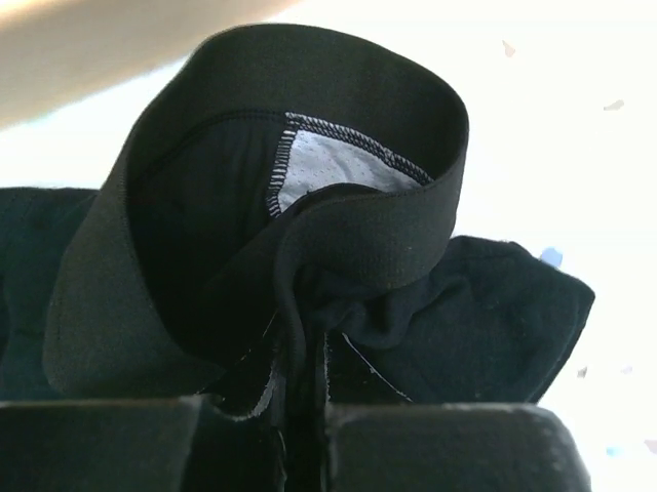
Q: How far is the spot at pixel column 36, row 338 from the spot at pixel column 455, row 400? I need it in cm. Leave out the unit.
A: 15.3
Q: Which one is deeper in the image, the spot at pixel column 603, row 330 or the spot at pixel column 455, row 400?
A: spot at pixel column 603, row 330
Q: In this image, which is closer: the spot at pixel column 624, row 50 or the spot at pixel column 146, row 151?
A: spot at pixel column 146, row 151
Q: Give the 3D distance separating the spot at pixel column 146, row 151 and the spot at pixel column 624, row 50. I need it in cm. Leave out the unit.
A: 19.2
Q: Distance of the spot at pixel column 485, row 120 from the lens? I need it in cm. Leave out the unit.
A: 15.9
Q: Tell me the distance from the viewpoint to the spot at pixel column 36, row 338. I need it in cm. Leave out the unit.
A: 14.2
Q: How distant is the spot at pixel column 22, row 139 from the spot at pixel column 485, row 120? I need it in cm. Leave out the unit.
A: 17.3
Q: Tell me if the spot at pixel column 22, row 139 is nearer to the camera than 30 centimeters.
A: Yes
